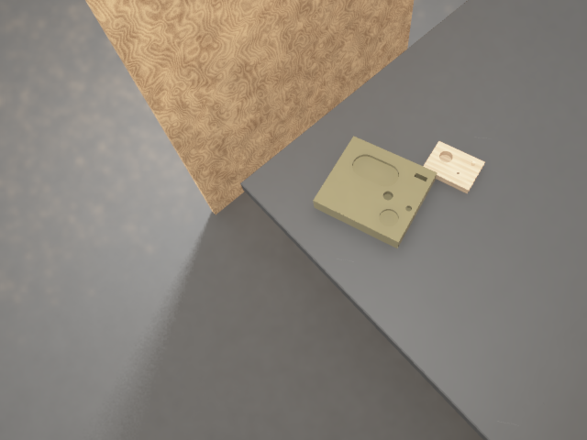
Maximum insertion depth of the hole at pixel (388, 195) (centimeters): 1.1
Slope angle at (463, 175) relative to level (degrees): 1
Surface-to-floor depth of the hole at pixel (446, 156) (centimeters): 1.2
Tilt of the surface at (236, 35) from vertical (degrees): 0
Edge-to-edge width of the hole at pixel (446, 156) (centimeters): 2.3
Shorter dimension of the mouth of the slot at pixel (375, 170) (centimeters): 4.5
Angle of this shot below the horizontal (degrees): 66
